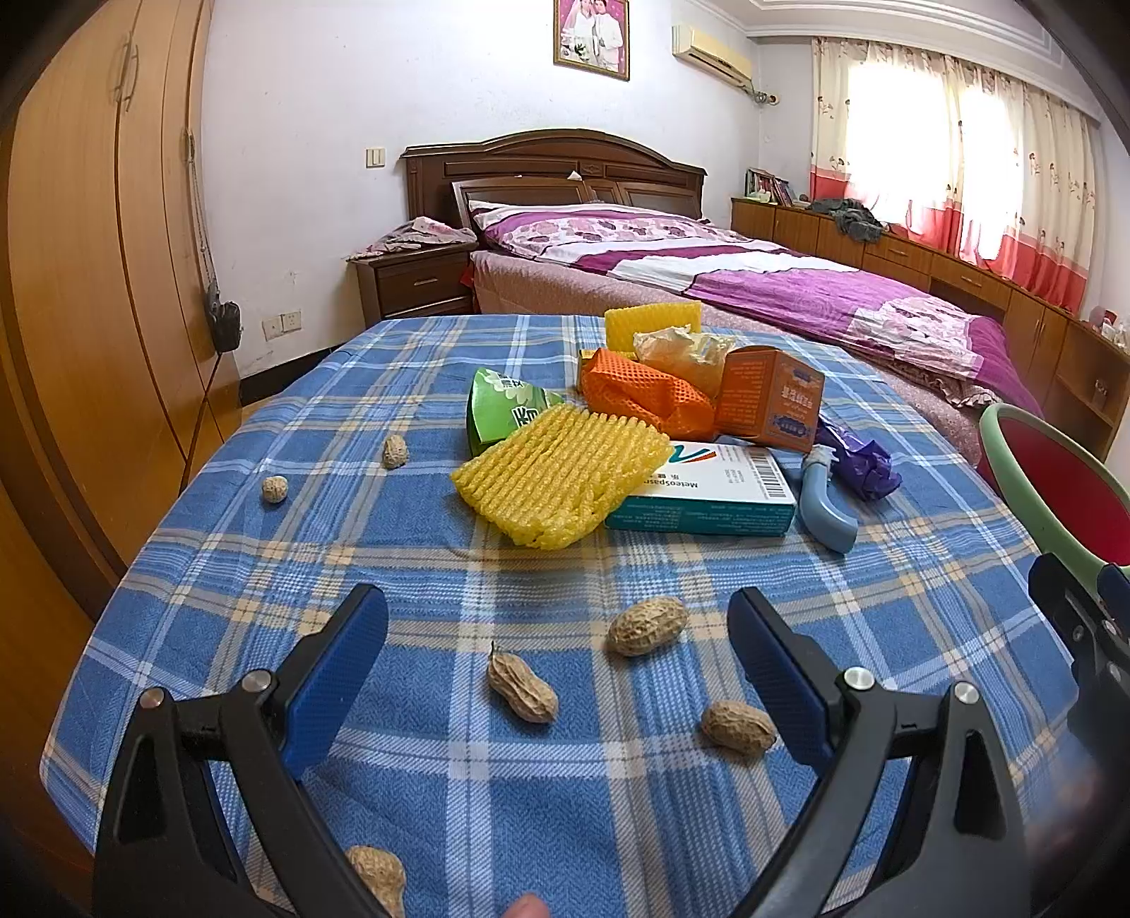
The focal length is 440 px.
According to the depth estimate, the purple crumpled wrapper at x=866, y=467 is 0.199 meters from the camera.
